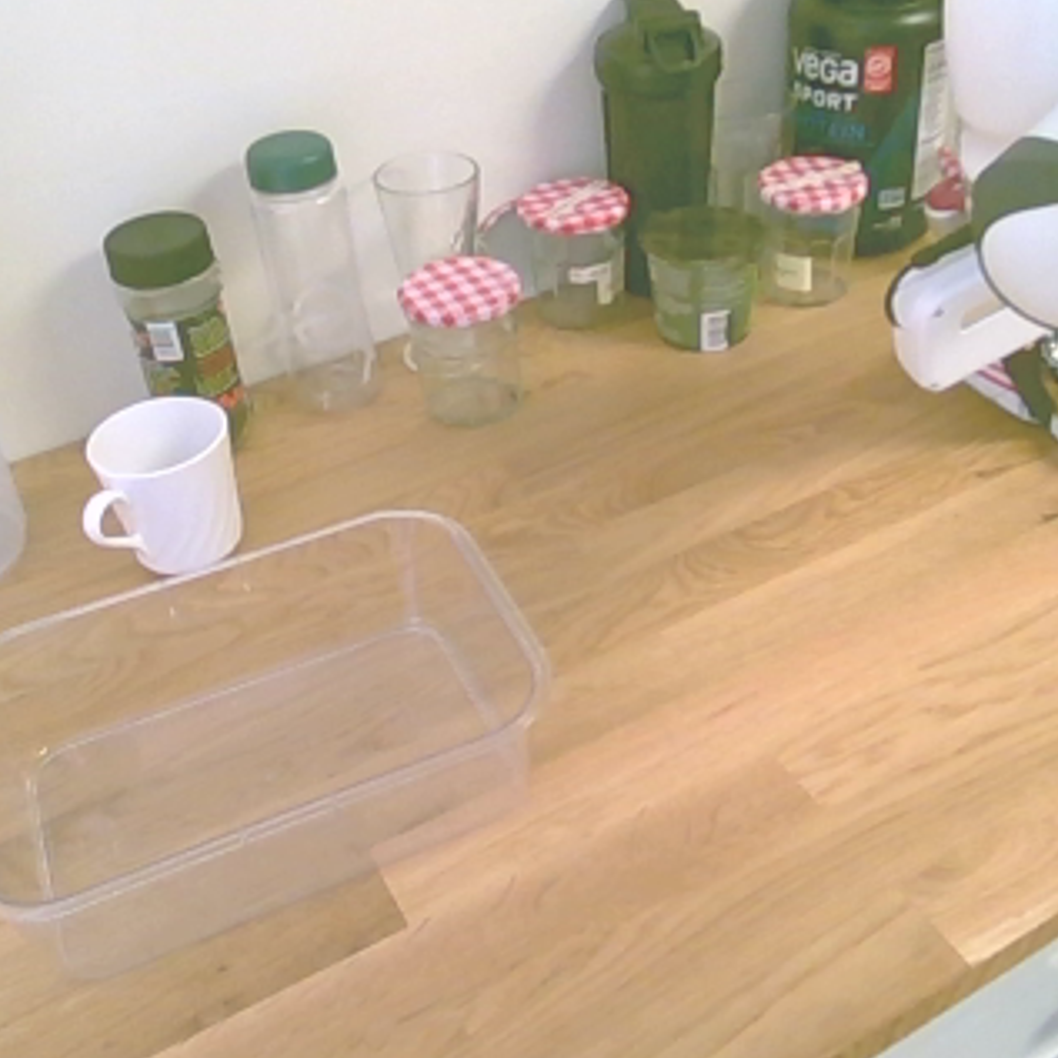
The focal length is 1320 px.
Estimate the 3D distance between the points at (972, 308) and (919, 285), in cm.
3.6
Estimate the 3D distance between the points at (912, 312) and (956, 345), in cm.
3.7
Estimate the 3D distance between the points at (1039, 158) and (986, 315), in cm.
20.7
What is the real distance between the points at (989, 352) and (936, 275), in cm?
6.7
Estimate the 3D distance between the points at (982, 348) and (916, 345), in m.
0.046
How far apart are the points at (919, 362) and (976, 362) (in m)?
0.039
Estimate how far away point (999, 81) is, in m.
0.631
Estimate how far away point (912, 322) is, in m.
0.742
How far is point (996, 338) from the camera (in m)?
0.762
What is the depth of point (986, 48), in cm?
62.3
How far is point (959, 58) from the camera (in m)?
0.643
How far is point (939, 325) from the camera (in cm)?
73.8
